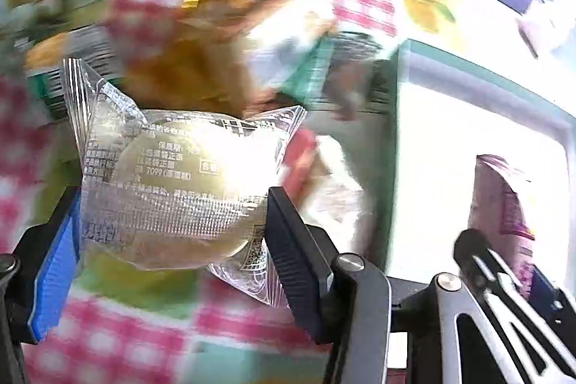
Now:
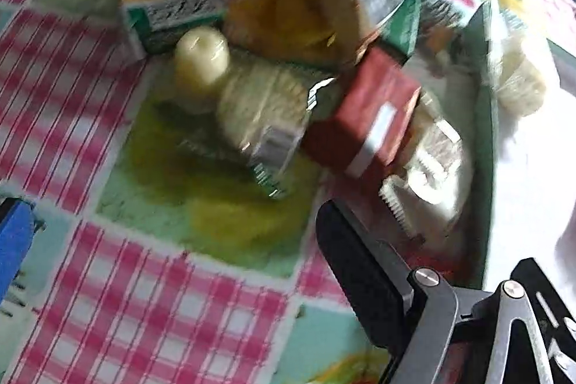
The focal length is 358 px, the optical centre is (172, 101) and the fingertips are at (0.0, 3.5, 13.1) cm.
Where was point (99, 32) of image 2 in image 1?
[14, 93]
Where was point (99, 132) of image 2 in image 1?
[16, 190]
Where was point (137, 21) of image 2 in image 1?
[40, 87]
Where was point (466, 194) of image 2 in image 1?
[365, 240]
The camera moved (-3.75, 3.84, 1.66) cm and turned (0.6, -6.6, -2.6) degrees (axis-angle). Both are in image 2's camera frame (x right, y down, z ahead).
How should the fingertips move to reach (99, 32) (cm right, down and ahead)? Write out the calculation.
Match in image 1: (14, 93)
Lens distortion: small
With the camera's turn undone = (14, 93) rotated by (-0.6, 6.6, 2.6) degrees = (62, 91)
Shift in y = 91 − 32 = 59 px
Pixels from centre = 91 − 101 = -10 px
Depth = (focal length × move down − pixels from centre × move ahead) / shift = (358 × 3.84 − (-10) × 1.66) / 59 = (1374.72 − (-16.6)) / 59 = 1391.32 / 59 = 23.6 cm
Right of the camera ≈ -4.9 cm
Down from the camera ≈ -4.7 cm
Offset = (right, down, depth) − fingertips = (-4.9, -4.7, 23.6) − (0.0, 3.5, 13.1) = (-4.9, -8.2, 10.5) cm
Is that point where the fingertips would close? no
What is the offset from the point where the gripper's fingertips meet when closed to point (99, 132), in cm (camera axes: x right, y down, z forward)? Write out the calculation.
Match in image 1: (16, 190)
Lens distortion: too large to triangulate
Depth ≈ 21.0 cm
Right of the camera = (x − centre x) × depth / focal length = (99 − 172) × 21.0 / 358 = -4.3 cm
Down from the camera = (y − centre y) × depth / focal length = (132 − 101) × 21.0 / 358 = 1.8 cm
Offset = (right, down, depth) − fingertips = (-4.3, 1.8, 21.0) − (0.0, 3.5, 13.1) = (-4.3, -1.7, 7.9) cm
Is that point where the fingertips would close? no
